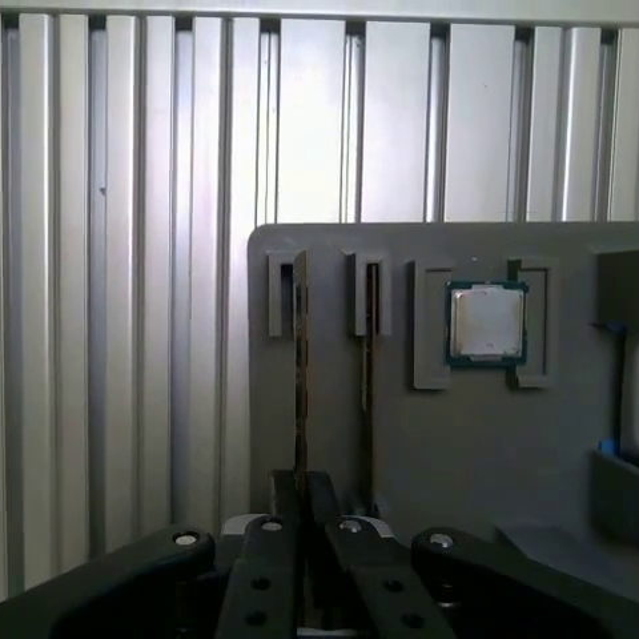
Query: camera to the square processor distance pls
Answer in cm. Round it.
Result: The estimated depth of the square processor from the camera is 23 centimeters.
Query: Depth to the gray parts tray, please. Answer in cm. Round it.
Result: The depth at the gray parts tray is 24 centimeters.
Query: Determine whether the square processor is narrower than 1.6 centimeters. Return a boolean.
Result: False
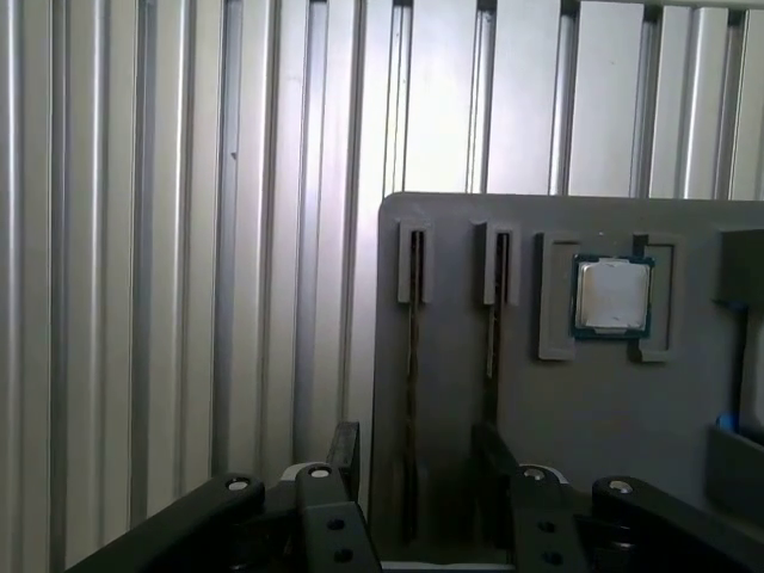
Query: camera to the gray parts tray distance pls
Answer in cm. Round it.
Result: The estimated depth of the gray parts tray from the camera is 21 centimeters.
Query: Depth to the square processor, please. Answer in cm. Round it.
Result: The depth at the square processor is 21 centimeters.
